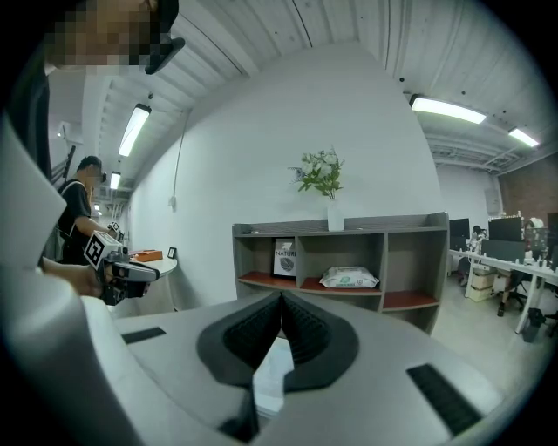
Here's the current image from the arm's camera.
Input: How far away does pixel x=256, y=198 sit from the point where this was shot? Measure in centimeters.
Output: 72.2 centimeters or so.
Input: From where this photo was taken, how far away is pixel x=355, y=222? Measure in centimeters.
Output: Maybe 51.3 centimeters.
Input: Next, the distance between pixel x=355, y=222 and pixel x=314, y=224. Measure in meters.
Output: Somewhere around 0.177 meters.
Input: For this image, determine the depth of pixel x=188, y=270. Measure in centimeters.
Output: It's about 100.0 centimeters away.
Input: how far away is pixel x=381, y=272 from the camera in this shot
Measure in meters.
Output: Roughly 0.389 meters.
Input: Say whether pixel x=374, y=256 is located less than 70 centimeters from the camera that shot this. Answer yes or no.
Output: Yes.
